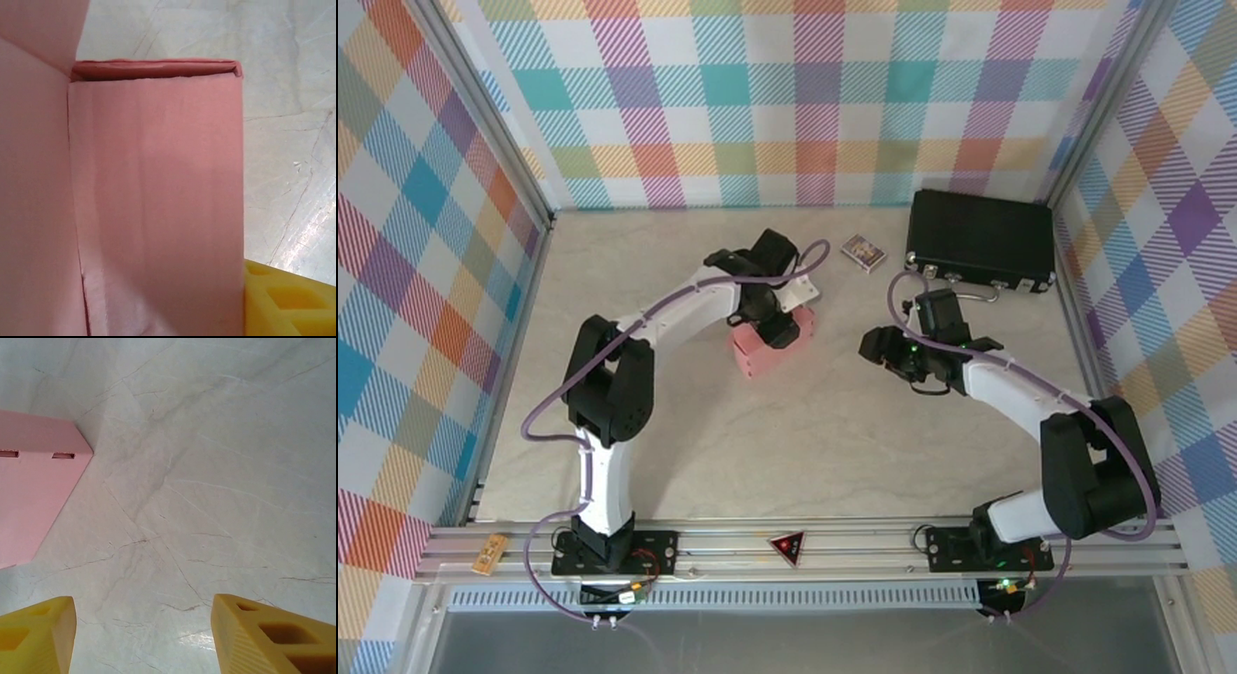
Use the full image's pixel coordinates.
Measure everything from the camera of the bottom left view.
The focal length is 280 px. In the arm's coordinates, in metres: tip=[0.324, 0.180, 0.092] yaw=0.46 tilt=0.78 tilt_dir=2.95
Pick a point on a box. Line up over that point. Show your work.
Box: at (8, 492)
Spot straight below the gripper: (231, 565)
Error right in the picture ≈ -0.137 m
Error up in the picture ≈ 0.044 m
Picture right, in the arm's axes = (cos(yaw), sin(yaw)) = (cos(0.46), sin(0.46)) = (0.896, 0.444)
Picture up, in the arm's axes = (-sin(yaw), cos(yaw)) = (-0.444, 0.896)
Move = error right × picture right + error up × picture up = -0.137 × (0.896, 0.444) + 0.044 × (-0.444, 0.896) = (-0.142, -0.021) m
Goal = tip + move = (0.324, 0.180) + (-0.142, -0.021) = (0.182, 0.159) m
Length of the move = √((-0.142)² + (-0.021)²) = 0.144 m
Lined up already (within 0.02 m)? 0.144 ≥ 0.02, so no
